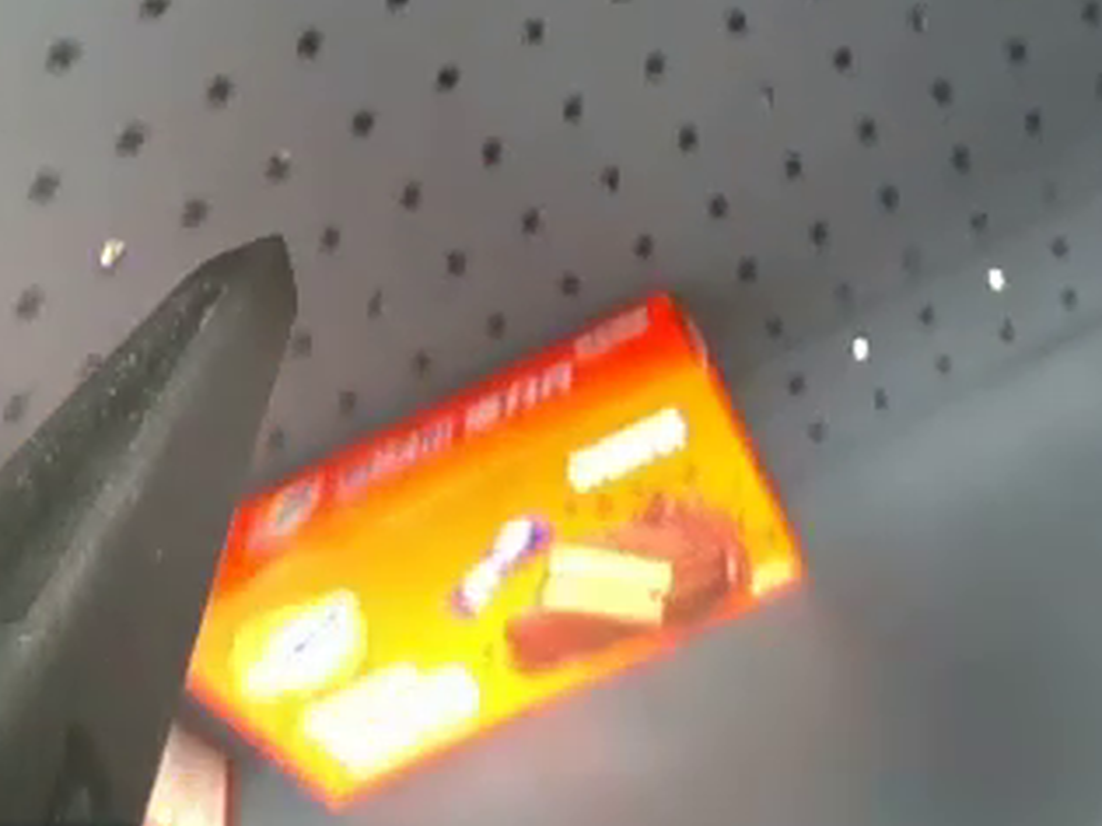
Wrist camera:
The orange box at (533, 533) sits 30.0 cm from the camera.
Measured end to end, the orange box at (533, 533) is approximately 15.3 cm.
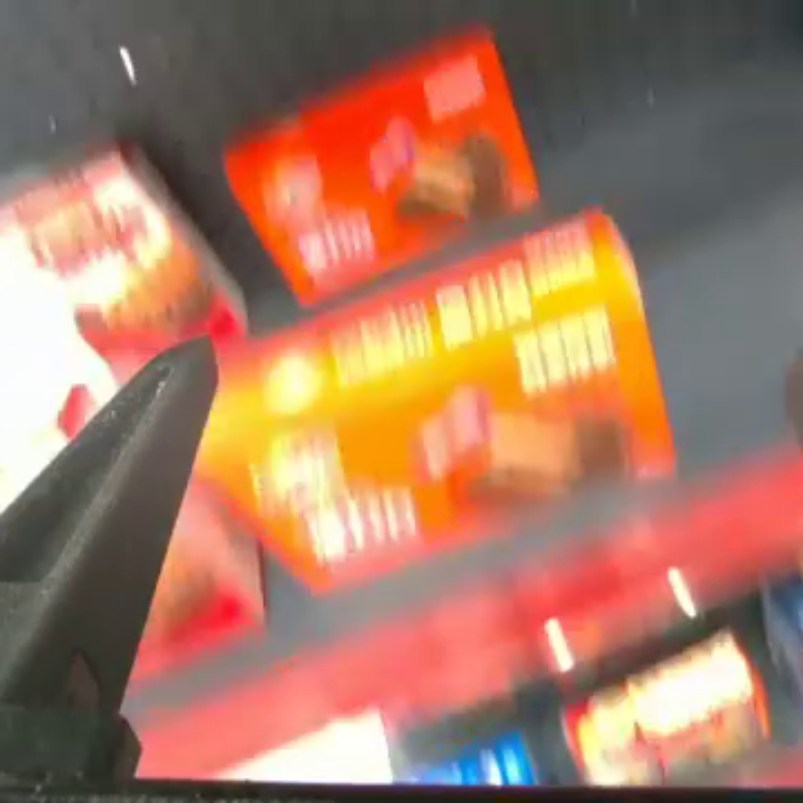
The orange box at (393, 163) sits 42.1 cm from the camera.
